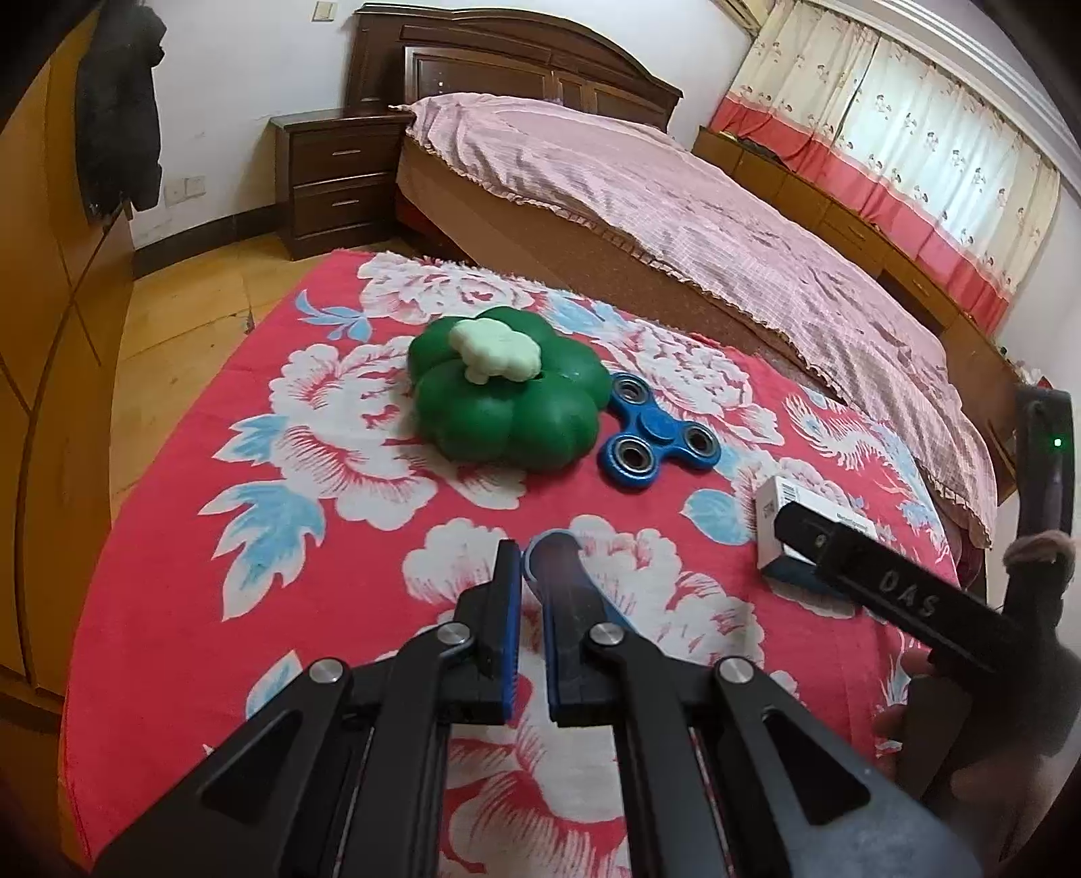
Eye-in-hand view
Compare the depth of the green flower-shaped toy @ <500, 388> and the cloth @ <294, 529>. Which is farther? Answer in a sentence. Seen from the camera, of the green flower-shaped toy @ <500, 388> and the cloth @ <294, 529> the further one is the green flower-shaped toy.
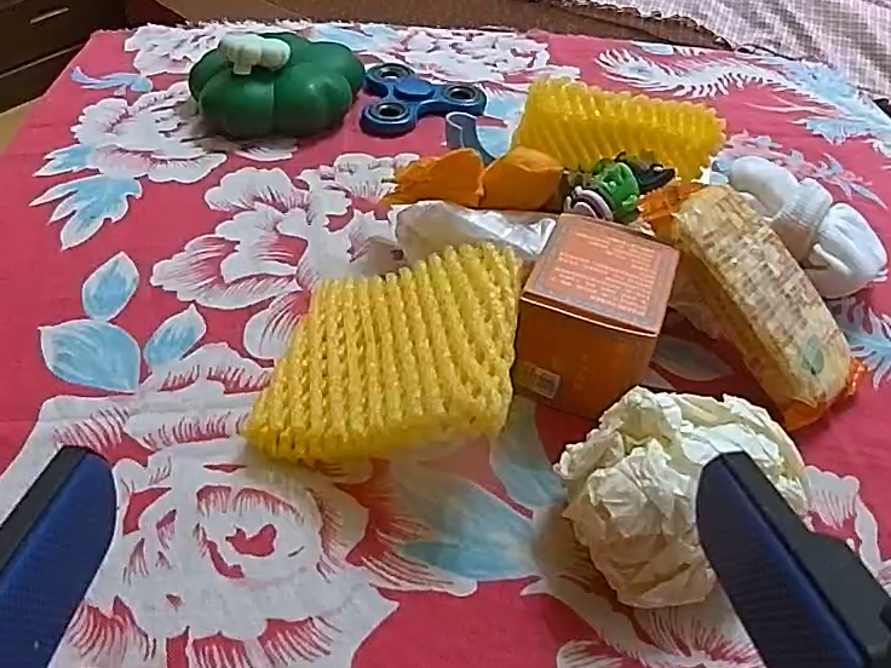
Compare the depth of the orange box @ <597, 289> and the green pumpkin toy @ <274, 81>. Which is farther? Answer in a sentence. Seen from the camera, of the orange box @ <597, 289> and the green pumpkin toy @ <274, 81> the further one is the green pumpkin toy.
